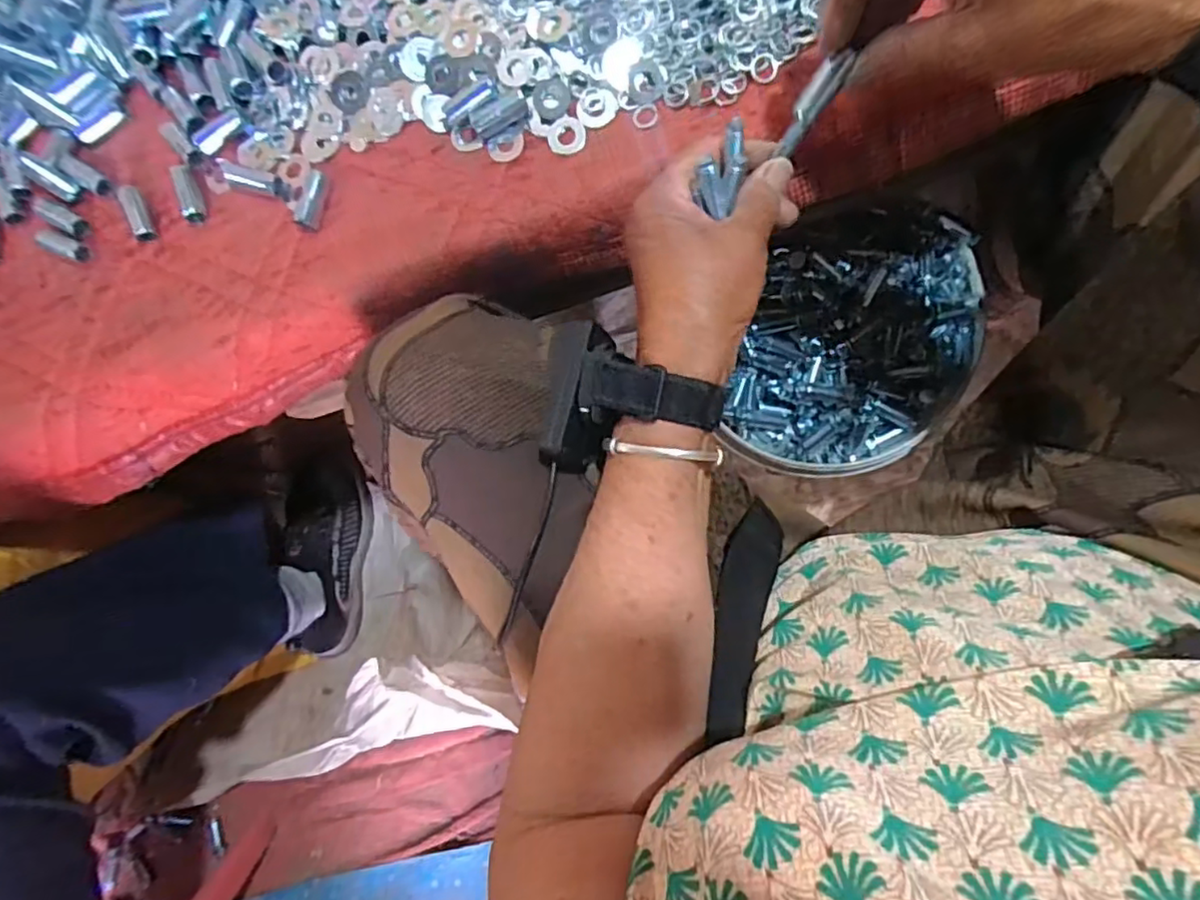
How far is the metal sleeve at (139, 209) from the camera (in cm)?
40.1
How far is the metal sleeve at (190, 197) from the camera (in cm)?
39.6
